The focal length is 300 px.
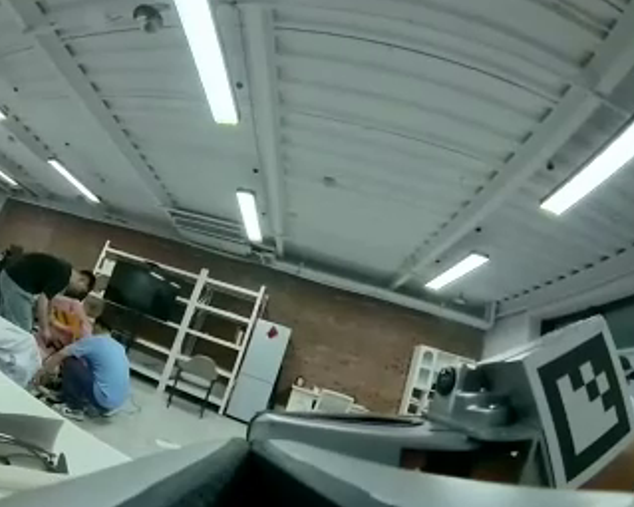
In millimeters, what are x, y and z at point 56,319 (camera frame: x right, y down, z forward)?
(-2589, 621, 2243)

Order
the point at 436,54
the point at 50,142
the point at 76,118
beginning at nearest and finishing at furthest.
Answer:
the point at 436,54 < the point at 76,118 < the point at 50,142

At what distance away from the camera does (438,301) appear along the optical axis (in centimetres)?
488.5

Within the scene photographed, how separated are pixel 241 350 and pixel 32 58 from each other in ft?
14.333

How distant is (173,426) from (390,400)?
328.4cm

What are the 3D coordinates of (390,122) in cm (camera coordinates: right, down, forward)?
(58.8, -101.1, 229.8)

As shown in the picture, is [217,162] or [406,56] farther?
[217,162]

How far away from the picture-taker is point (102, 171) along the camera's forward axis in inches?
152.33

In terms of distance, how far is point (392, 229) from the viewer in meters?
3.755

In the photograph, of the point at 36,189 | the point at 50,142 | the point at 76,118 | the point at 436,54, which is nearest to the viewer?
the point at 436,54

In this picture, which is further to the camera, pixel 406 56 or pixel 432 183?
pixel 432 183

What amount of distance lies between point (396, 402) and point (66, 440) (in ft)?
15.922

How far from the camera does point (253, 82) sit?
1.923m

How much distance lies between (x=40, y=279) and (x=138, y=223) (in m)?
3.028

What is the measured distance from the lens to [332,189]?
330.8 centimetres

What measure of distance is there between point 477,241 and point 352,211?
59.08 inches

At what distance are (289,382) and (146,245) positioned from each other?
3238 mm

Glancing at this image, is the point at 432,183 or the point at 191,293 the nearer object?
the point at 432,183

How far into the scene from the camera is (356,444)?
0.385ft

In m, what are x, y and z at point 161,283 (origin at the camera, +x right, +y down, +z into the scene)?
(-2.322, 0.425, 4.090)

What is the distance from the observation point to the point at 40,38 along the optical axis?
5.034 ft

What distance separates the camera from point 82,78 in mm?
2147

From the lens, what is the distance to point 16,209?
13.204 feet
